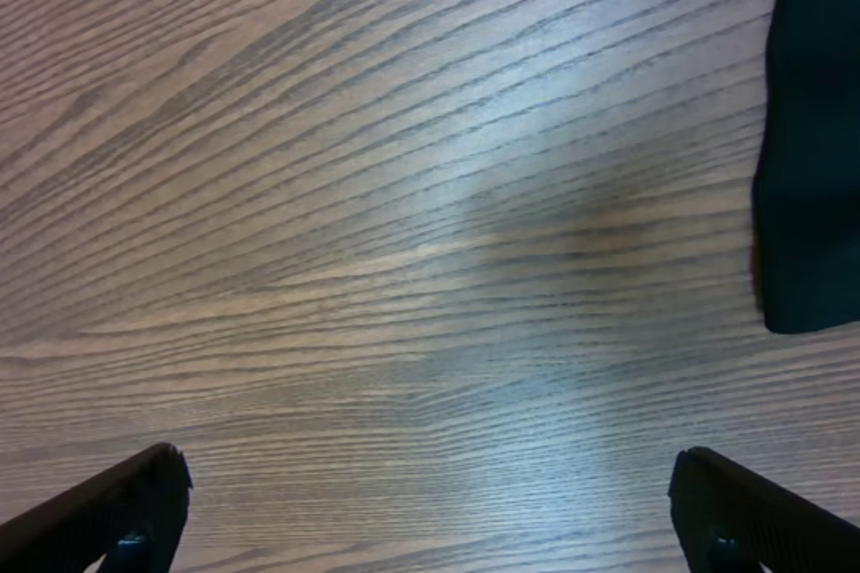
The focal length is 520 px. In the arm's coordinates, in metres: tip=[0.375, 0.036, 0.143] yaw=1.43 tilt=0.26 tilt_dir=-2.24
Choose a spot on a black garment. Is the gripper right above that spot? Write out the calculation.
Black garment: at (849, 180)
Spot straight below the gripper: (503, 265)
Error right in the picture ~ 0.126 m
Error up in the picture ~ 0.042 m
Picture right, in the arm's axes = (cos(yaw), sin(yaw)) = (cos(1.43), sin(1.43)) = (0.140, 0.990)
Picture up, in the arm's axes = (-sin(yaw), cos(yaw)) = (-0.990, 0.140)
Move = error right * picture right + error up * picture up = 0.126 * (0.140, 0.990) + 0.042 * (-0.990, 0.140) = (-0.024, 0.131) m
Goal = tip + move = (0.375, 0.036) + (-0.024, 0.131) = (0.351, 0.167) m
Length of the move = sqrt((-0.024)**2 + 0.131**2) = 0.133 m
Lined up (within 0.02 m)? 0.133 >= 0.02, so no
